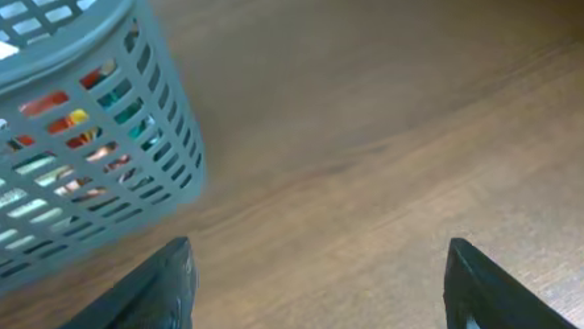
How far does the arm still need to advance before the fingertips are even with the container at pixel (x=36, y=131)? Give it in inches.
About 6.3 in
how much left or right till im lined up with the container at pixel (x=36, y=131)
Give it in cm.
Left: 17.9 cm
